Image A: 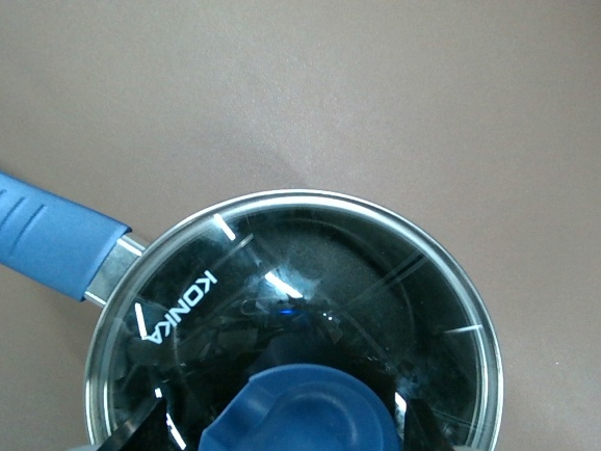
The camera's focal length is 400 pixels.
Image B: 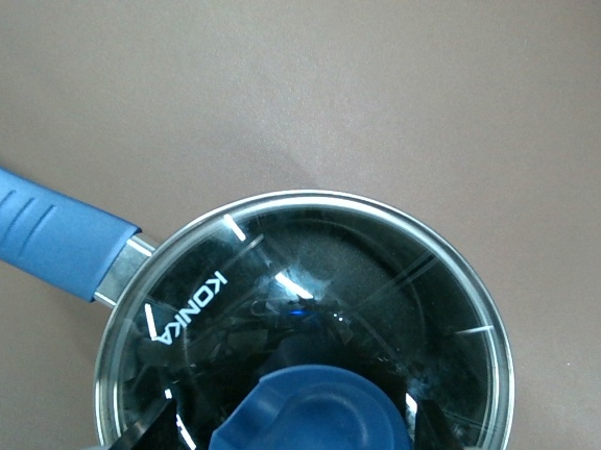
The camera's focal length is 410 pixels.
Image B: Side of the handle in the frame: left.
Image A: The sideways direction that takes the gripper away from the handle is right.
